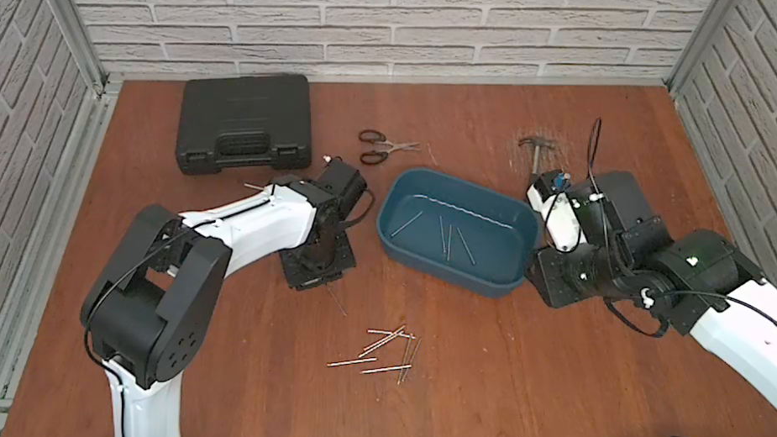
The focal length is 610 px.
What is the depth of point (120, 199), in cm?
105.1
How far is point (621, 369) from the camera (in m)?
0.88
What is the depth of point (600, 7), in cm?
113.4
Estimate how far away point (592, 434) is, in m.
0.82
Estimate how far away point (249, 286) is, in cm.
94.9
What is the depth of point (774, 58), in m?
0.99
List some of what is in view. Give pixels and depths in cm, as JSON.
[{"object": "black handled scissors", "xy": [374, 136], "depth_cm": 114.1}, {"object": "black plastic tool case", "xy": [256, 119], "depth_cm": 110.6}]
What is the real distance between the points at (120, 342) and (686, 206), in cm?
93.8
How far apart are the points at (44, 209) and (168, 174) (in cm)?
23.3
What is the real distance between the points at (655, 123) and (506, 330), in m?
0.54
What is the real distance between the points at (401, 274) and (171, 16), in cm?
64.6
